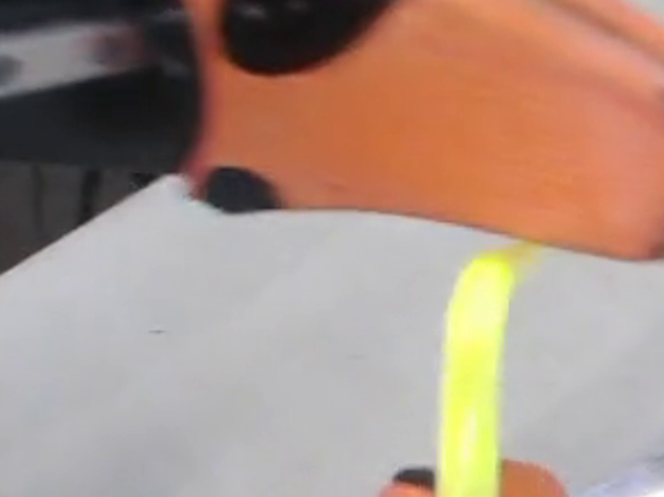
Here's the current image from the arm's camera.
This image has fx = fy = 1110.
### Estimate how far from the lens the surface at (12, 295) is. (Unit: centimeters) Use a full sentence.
The camera sees the surface at (12, 295) at a depth of 89.8 cm.

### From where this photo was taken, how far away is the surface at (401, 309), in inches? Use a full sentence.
The range from the camera to the surface at (401, 309) is 26.7 in.

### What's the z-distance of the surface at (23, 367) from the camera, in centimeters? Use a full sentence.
Seen from the camera, the surface at (23, 367) lies at a depth of 80.1 cm.

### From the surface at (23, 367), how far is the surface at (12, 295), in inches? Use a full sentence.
The surface at (12, 295) lies at a distance from the surface at (23, 367) of about 4.4 in.

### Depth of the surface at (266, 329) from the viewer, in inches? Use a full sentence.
Measured from the camera, the surface at (266, 329) is 28.4 in away.

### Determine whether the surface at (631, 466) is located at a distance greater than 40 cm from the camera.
Yep

